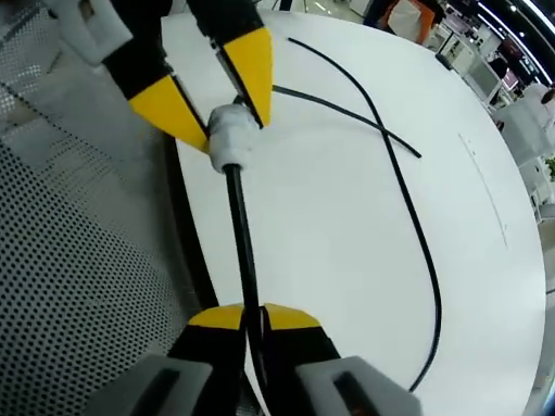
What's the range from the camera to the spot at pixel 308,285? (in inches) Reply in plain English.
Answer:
The distance between the lens and the spot at pixel 308,285 is 7.7 inches.
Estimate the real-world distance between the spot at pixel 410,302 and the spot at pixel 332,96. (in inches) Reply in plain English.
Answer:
In the real scene, the spot at pixel 410,302 and the spot at pixel 332,96 are separated by 11.5 inches, point to point.
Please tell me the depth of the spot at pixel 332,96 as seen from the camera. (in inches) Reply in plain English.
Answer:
From where the picture was taken, the spot at pixel 332,96 is about 11.9 inches away.
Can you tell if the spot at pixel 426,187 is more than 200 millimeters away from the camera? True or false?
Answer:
true
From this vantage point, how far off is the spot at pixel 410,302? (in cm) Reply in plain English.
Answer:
The distance from the camera to the spot at pixel 410,302 is 21.2 centimeters.
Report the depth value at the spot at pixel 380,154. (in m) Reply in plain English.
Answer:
The spot at pixel 380,154 sits 0.280 meters from the camera.
